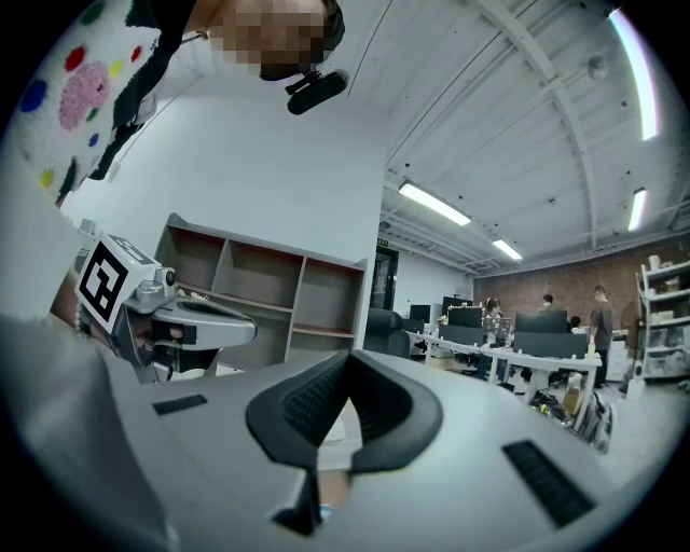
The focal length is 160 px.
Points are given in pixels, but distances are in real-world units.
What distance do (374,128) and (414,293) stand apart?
3545 mm

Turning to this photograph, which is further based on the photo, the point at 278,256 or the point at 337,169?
the point at 337,169

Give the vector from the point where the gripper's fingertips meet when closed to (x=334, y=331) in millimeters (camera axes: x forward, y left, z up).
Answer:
(534, 49, -180)

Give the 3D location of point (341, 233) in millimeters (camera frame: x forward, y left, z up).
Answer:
(809, 37, 207)

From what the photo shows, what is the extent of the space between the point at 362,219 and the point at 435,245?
3527 millimetres

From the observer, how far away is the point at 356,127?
0.98 metres

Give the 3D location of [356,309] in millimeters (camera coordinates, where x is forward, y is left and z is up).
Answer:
(673, -32, -150)

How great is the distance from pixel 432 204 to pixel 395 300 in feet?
7.90

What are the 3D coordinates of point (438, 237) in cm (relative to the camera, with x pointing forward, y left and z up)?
(313.2, -187.6, 76.7)

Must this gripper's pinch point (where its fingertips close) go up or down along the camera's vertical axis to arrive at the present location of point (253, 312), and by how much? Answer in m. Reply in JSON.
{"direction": "down", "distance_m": 0.104}

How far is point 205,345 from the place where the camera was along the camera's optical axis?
4.44 inches

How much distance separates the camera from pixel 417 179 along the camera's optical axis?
1987 mm

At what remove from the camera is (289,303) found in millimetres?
666

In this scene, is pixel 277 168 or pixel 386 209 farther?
pixel 386 209

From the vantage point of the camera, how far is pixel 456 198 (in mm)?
2127

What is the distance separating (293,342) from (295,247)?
0.42 metres

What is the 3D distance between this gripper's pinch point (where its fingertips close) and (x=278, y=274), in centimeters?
63.6

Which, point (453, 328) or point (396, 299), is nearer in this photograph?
point (453, 328)

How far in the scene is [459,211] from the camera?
180.0 centimetres

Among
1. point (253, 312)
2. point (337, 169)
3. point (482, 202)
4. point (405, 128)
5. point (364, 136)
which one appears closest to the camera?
point (253, 312)

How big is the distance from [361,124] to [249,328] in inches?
59.51

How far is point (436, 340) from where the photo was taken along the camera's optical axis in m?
2.40

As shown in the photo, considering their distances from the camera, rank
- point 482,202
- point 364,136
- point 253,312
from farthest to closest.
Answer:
1. point 482,202
2. point 364,136
3. point 253,312

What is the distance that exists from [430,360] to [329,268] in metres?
2.75

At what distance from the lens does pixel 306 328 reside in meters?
0.60

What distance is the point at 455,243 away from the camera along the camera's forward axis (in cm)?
322.5

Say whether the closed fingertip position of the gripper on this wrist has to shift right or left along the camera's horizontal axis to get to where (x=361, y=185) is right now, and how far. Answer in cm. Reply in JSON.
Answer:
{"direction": "right", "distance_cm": 8.4}
